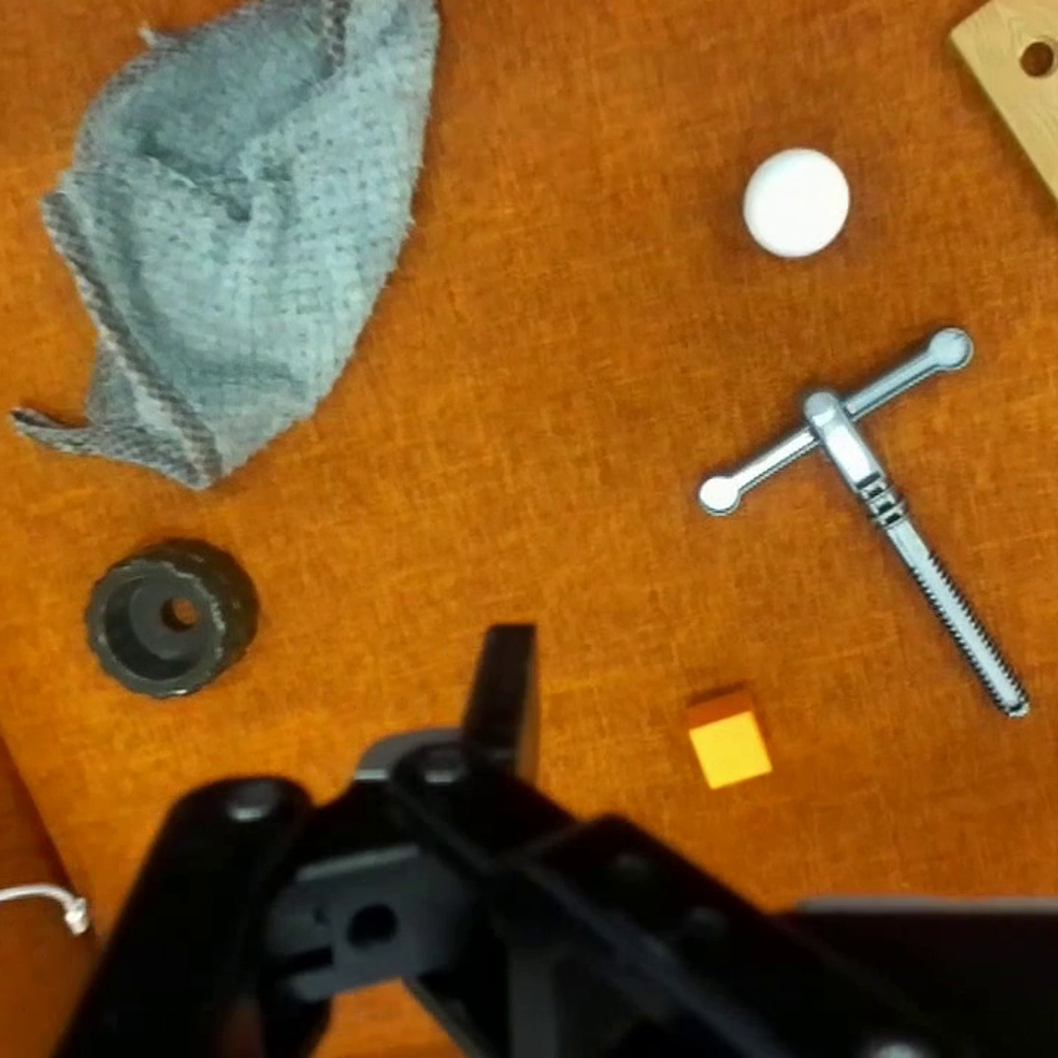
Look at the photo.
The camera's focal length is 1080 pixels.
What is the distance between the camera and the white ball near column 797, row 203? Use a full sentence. The white ball near column 797, row 203 has a depth from the camera of 355 millimetres.
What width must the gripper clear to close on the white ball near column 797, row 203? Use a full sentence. Side to side, the width of the white ball near column 797, row 203 is about 36 millimetres.
